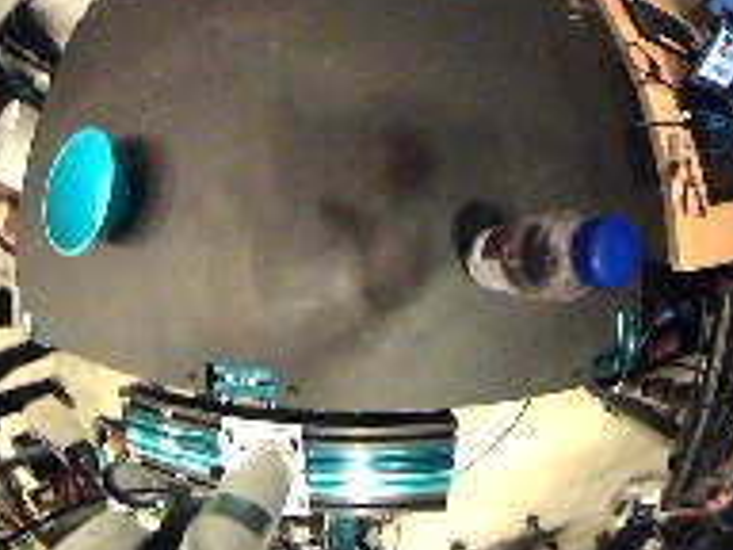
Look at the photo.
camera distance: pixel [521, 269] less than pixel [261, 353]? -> Yes
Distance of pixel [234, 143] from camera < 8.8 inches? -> No
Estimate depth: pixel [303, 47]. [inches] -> Approx. 13.3 inches
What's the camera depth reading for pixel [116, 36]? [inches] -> Approx. 13.9 inches
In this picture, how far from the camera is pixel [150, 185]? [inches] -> Approx. 13.6 inches
